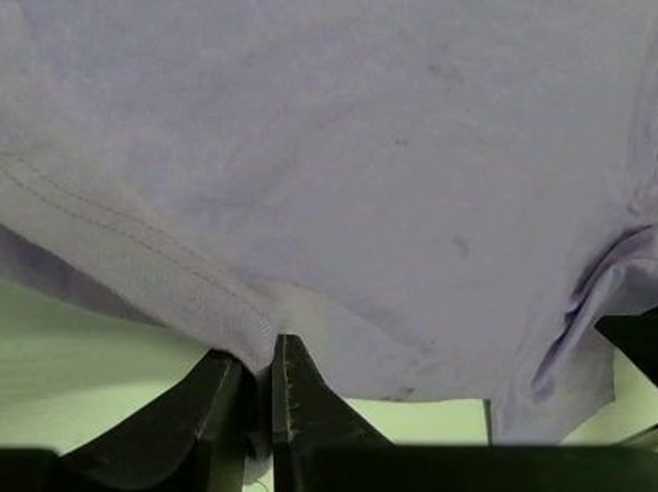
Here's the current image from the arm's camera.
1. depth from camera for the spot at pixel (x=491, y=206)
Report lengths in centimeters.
42.3 centimeters.
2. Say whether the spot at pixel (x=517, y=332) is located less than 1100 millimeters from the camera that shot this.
Yes.
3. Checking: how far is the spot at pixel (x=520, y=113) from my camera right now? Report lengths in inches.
16.8 inches.
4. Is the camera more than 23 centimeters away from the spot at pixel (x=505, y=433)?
Yes.
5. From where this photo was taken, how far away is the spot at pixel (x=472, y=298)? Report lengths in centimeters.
42.8 centimeters.
